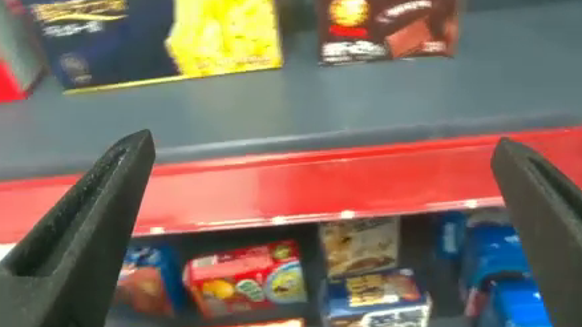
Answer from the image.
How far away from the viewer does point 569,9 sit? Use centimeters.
Depth: 33.1 cm.

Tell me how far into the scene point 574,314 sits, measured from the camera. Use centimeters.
It's roughly 8.6 cm from the lens.

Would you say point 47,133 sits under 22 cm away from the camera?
nope

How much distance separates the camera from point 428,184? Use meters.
Close to 0.247 m.

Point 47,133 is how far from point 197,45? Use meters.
Close to 0.117 m.

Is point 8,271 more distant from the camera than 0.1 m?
nope

